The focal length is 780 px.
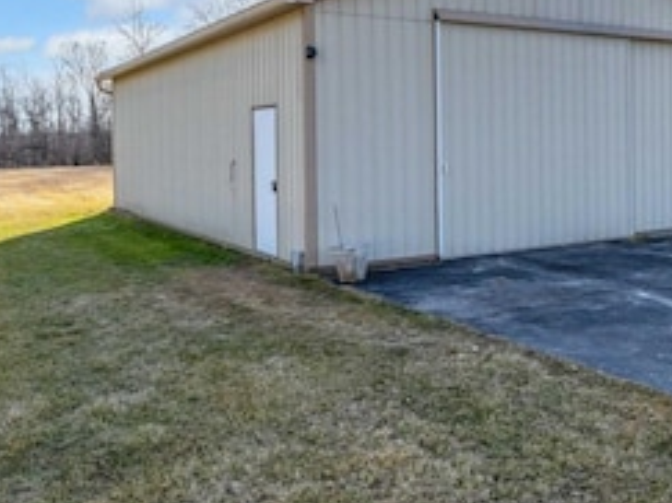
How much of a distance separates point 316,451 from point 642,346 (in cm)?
271

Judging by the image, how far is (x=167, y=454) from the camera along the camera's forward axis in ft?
13.2

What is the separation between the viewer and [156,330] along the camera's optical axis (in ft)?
21.6

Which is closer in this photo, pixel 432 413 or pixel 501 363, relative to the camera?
pixel 432 413

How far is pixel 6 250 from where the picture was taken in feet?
39.1

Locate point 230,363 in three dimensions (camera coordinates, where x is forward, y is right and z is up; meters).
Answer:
(5.51, -0.65, -0.72)

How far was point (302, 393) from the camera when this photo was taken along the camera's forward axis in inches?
189

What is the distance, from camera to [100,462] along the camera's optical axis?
157 inches

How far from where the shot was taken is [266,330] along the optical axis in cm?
636

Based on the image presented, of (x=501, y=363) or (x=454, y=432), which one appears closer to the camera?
(x=454, y=432)

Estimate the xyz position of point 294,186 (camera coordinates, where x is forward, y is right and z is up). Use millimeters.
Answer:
(8695, -402, 738)

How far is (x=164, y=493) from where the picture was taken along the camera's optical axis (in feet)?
11.8

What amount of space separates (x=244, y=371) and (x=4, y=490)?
1754 mm

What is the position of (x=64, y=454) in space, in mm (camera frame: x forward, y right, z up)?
(4133, -1253, -944)

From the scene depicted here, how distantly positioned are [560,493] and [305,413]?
1.59m

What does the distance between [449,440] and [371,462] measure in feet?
1.41

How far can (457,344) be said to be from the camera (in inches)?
223

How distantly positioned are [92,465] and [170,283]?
4725mm

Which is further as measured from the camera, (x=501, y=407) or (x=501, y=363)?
(x=501, y=363)

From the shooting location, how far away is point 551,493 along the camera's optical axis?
3302 mm

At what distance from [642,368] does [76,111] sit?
165ft
